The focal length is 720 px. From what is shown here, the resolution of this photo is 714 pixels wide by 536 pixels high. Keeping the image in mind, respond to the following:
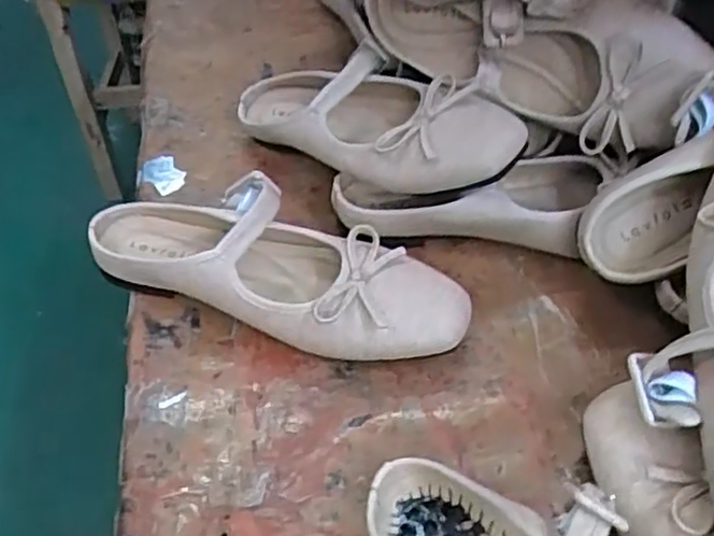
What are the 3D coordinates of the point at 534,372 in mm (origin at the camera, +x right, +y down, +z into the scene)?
(103, 61, 418)

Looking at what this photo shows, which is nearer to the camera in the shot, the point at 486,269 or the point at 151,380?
the point at 151,380

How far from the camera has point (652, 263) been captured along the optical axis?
0.42 m

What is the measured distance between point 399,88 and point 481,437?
24.9 centimetres

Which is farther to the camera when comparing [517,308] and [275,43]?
[275,43]

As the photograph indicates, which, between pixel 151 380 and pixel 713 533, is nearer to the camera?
pixel 713 533

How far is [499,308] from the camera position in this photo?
0.45m

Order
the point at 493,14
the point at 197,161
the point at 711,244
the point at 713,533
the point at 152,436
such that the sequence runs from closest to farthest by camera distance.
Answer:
the point at 713,533
the point at 711,244
the point at 152,436
the point at 493,14
the point at 197,161

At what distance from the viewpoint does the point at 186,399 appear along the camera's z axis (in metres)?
0.42

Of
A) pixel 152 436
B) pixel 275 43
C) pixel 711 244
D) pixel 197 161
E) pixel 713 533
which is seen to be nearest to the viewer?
pixel 713 533

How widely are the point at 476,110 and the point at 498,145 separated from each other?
0.04 m

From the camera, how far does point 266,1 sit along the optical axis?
67.3 centimetres

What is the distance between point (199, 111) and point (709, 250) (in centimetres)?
39.8

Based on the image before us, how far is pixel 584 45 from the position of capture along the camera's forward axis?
0.45 m

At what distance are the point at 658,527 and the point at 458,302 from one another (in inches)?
6.04

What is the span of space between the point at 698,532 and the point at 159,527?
25.4cm

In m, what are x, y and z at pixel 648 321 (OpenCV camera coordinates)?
(0.173, 0.032, 0.428)

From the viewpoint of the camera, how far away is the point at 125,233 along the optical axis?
19.12 inches

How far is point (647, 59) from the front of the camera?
41.4 cm

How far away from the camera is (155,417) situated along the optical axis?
0.41 metres

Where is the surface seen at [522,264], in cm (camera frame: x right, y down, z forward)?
(10.8, -0.2, 47.2)

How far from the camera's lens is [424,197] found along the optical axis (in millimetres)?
443

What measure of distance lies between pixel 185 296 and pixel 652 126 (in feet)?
1.00
